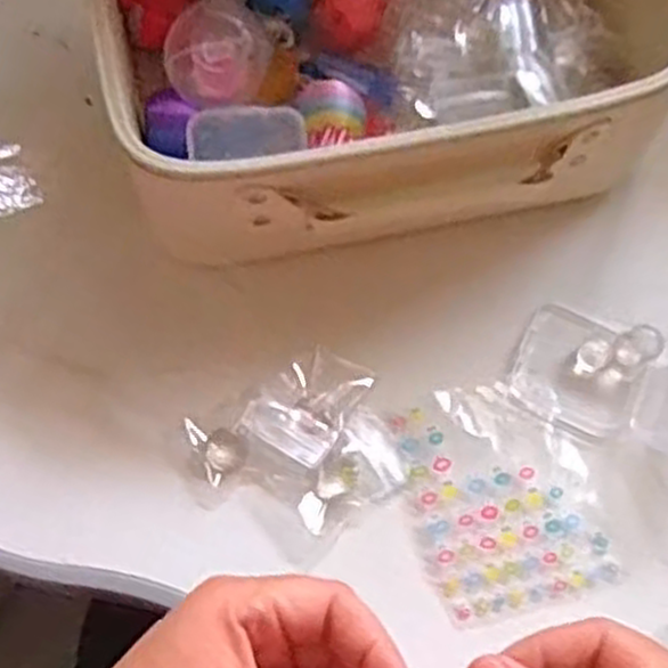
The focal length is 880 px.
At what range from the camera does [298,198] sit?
370 mm

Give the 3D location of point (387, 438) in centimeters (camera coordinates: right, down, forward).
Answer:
(2.3, 4.6, 38.3)

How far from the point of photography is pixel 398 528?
14.57 inches

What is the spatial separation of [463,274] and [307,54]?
0.140 metres

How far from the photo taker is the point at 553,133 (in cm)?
37.3

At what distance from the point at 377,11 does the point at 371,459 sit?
0.741 ft

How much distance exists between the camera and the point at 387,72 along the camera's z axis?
1.473 feet

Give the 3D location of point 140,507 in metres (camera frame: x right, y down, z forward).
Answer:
(-0.083, 0.074, 0.372)

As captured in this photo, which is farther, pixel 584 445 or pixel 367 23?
pixel 367 23

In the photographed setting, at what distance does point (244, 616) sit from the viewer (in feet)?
0.878

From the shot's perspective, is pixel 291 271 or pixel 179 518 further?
pixel 291 271

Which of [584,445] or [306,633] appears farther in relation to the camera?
[584,445]

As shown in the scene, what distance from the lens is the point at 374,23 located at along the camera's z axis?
1.467ft

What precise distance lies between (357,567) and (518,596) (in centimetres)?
6.8

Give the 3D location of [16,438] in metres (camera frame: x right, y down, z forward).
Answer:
(-0.139, 0.046, 0.382)

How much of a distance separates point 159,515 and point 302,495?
6.2cm

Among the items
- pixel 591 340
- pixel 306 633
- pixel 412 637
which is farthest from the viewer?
pixel 591 340

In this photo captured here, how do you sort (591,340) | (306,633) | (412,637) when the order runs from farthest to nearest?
(591,340) → (412,637) → (306,633)

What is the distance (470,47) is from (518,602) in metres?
0.265

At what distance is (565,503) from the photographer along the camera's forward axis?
1.228ft

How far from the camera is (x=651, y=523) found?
0.375m

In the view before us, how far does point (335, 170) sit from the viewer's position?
36.6 centimetres

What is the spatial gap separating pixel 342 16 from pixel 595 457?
0.803ft
